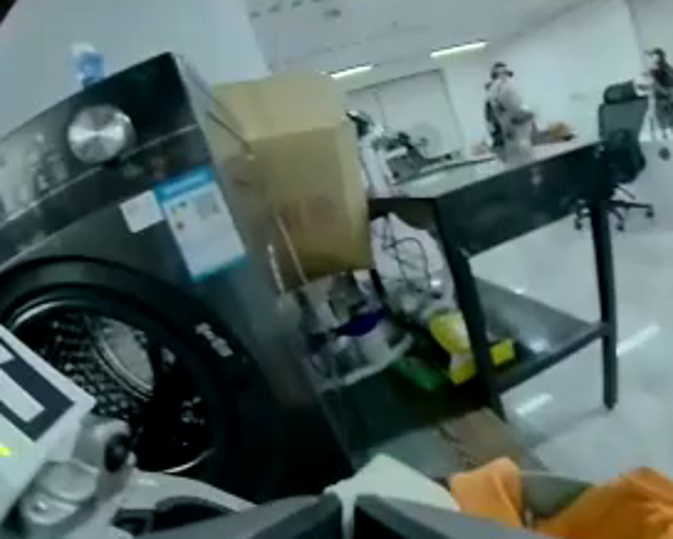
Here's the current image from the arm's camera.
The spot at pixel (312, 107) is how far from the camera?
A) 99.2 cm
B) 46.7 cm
A) 99.2 cm
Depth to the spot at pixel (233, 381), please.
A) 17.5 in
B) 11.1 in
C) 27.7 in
A) 17.5 in
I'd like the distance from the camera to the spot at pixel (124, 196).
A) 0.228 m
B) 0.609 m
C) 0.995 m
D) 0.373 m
D) 0.373 m
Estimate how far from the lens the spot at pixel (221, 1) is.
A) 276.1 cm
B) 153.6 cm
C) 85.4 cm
B) 153.6 cm
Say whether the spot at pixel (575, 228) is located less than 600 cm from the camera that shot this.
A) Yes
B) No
A) Yes
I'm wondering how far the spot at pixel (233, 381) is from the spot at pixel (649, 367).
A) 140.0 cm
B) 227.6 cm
A) 140.0 cm
